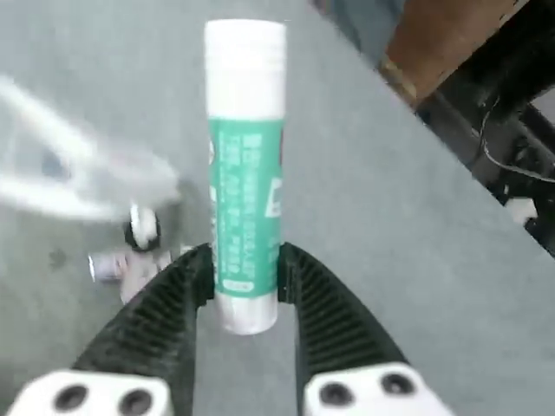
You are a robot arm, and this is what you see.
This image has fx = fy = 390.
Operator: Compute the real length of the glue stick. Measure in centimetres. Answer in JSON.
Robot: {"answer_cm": 9.4}
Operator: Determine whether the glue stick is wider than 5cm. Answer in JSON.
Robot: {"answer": false}
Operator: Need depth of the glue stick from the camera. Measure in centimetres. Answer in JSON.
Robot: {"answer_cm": 11.3}
